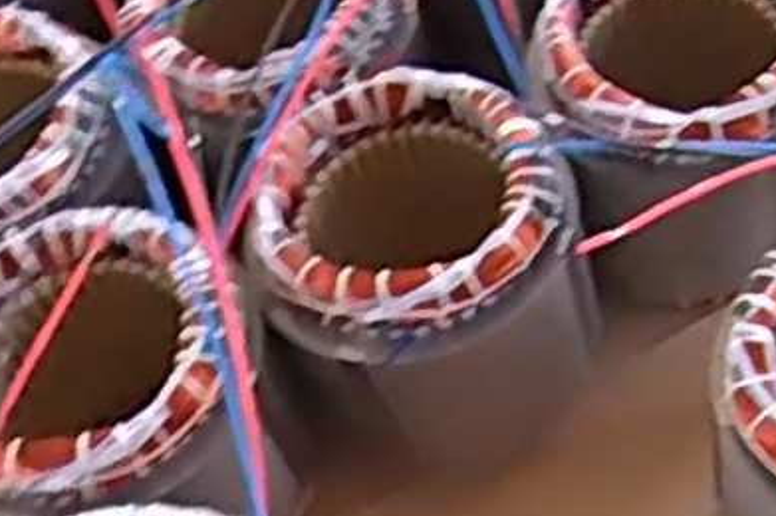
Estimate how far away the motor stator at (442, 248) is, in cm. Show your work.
Edges: (429, 70), (429, 478)
True size ≈ 20.4 cm
Size in pixels = 478 - 70 = 408 px
Focal length ≈ 1360 px
Distance from the camera = focal length * true size / size in pixels = 1360 * 20.4 / 408 = 68.0 cm
